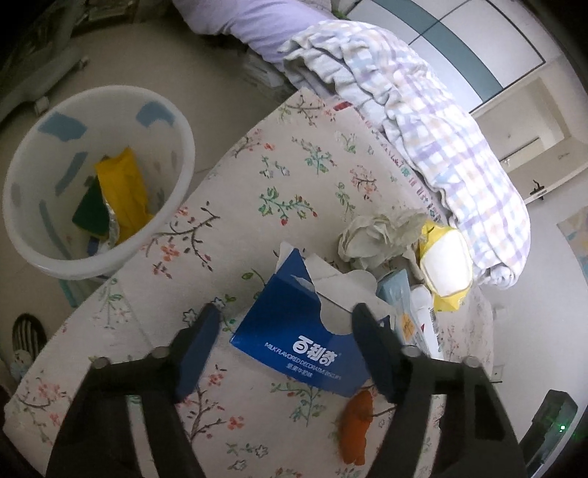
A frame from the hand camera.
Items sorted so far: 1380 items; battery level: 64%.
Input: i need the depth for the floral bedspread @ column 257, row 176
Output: 172 mm
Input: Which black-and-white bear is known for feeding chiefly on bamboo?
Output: The giant panda
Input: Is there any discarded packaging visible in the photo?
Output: Yes, discarded packaging is visible in the photo.
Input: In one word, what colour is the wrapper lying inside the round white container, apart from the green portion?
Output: Yellow
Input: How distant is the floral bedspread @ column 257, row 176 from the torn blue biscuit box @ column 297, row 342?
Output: 125 mm
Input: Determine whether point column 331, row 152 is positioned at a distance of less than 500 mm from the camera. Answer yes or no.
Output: yes
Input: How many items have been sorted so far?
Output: 1380 items
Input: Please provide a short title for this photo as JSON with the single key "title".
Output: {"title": "Robot Gripper Tidying Litter on a Floral Cloth"}
